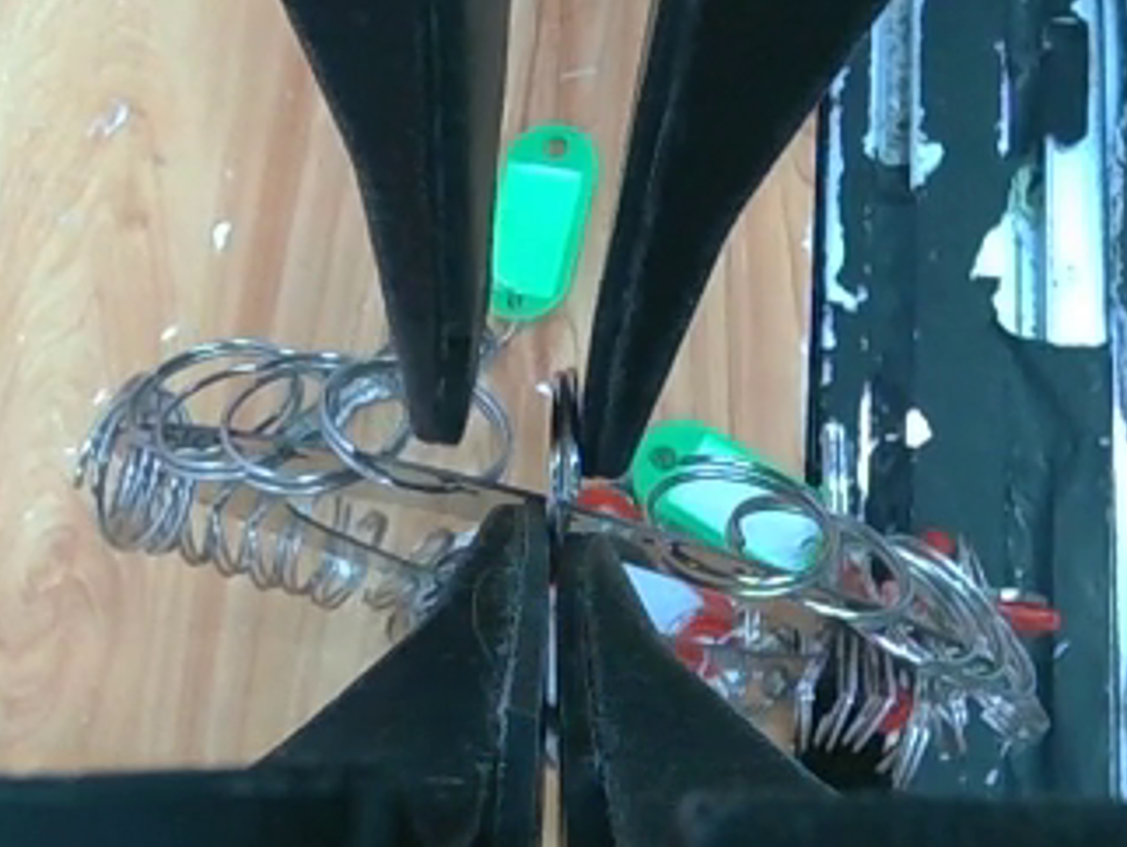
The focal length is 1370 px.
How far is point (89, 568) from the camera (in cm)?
30.3
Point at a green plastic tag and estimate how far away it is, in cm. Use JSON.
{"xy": [533, 218], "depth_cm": 31.2}
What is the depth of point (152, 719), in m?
0.29
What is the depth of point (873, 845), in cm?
3.4
